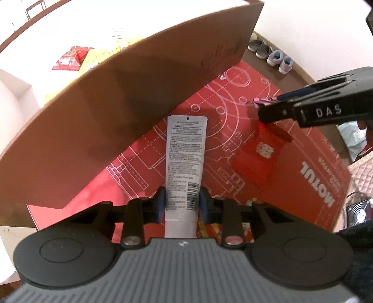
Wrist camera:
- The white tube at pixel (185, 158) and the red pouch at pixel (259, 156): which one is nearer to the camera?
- the white tube
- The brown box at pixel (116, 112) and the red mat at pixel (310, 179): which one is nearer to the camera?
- the brown box
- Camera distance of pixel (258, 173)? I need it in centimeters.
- approximately 18.8 centimeters
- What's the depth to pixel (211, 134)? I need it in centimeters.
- approximately 20.3 centimeters
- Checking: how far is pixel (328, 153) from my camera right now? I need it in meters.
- approximately 0.207 meters
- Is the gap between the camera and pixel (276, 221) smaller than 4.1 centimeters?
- no
